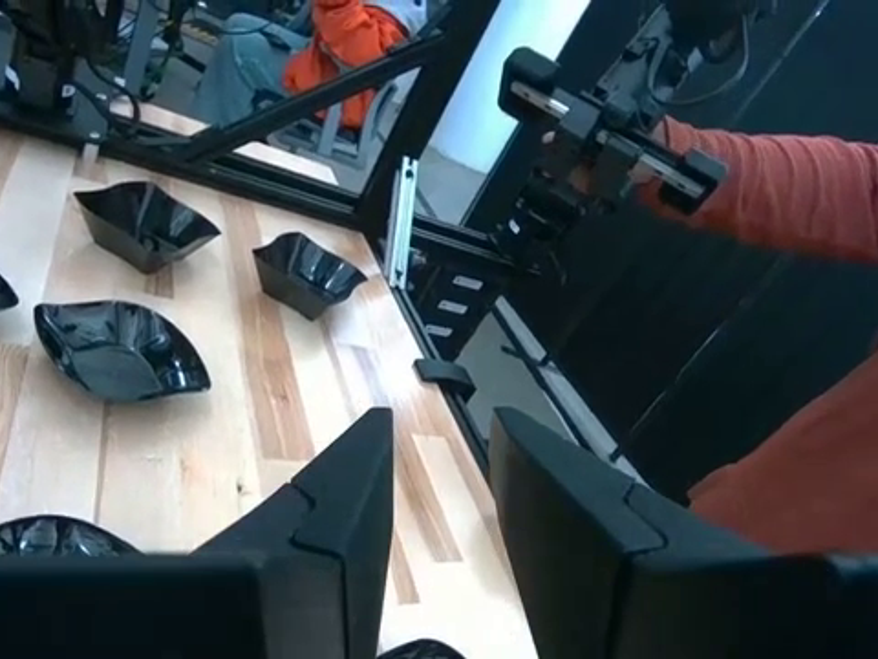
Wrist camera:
Q: Horizontal alignment with the glossy black teardrop-shaped mini plate at pixel (x=117, y=346) requires moving which way, left or right?
A: From what I can see, left.
Q: Compute the distance along the gripper's forward axis from the finger tips to the glossy black teardrop-shaped mini plate at pixel (x=117, y=346).
A: Something like 242 mm.
